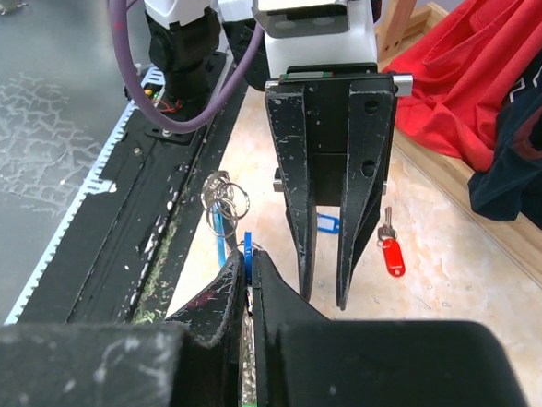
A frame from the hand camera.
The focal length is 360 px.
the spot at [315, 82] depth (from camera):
19.6 cm
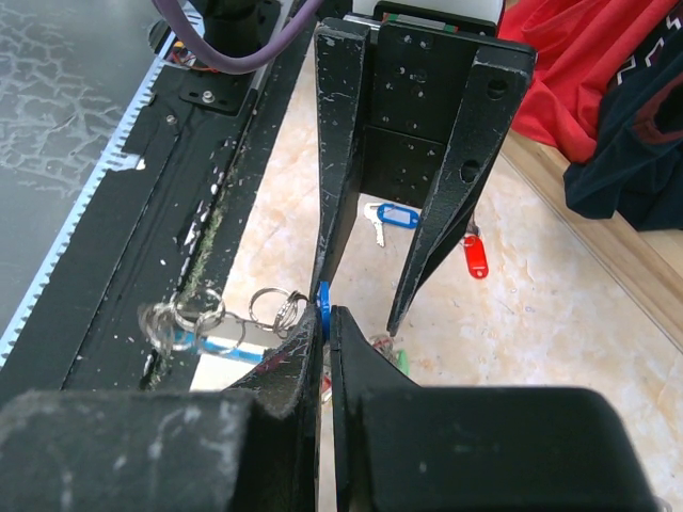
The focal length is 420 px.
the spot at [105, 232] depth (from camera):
40.8 cm
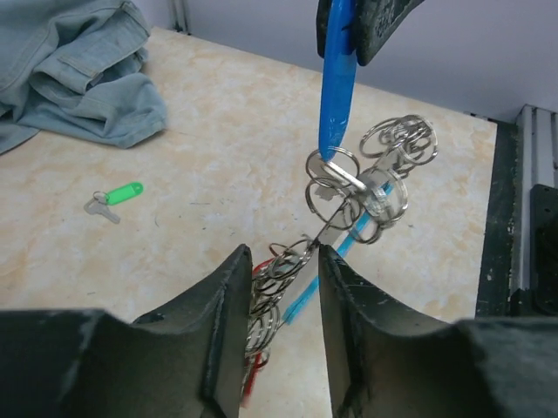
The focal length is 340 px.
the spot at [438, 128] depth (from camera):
54.5 cm
